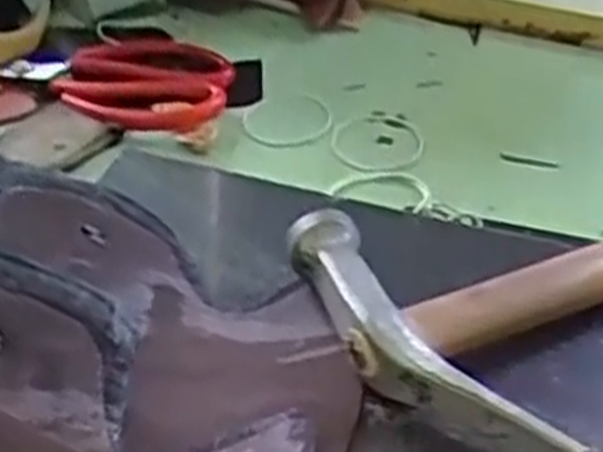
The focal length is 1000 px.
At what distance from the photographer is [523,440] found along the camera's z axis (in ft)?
1.042

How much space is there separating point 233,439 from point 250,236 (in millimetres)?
123

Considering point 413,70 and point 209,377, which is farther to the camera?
point 413,70

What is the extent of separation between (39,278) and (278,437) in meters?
0.092

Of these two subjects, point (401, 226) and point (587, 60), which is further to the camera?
point (587, 60)

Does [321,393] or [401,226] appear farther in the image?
[401,226]

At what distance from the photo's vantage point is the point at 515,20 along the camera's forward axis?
66.8 cm

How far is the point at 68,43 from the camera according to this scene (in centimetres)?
62.7

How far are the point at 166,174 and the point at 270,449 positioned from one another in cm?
17.9

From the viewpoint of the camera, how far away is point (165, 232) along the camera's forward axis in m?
0.410

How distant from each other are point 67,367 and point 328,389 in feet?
0.291

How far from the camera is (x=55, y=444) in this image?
0.988 ft

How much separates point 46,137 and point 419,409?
0.271 m

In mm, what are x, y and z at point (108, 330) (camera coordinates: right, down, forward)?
(-62, 34, 332)

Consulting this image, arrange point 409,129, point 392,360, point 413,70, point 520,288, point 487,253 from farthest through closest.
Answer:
point 413,70, point 409,129, point 487,253, point 520,288, point 392,360

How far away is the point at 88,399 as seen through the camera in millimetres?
318

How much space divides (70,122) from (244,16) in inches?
7.23

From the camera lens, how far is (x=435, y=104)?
0.589 metres

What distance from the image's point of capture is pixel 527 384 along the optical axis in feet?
1.176

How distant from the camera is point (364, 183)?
1.693 feet

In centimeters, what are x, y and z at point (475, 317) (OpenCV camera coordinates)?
(6.4, 3.4, 36.4)

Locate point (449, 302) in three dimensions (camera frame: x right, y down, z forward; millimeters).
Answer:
(54, 28, 362)

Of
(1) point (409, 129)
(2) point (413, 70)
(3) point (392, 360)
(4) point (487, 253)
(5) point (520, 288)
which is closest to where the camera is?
(3) point (392, 360)
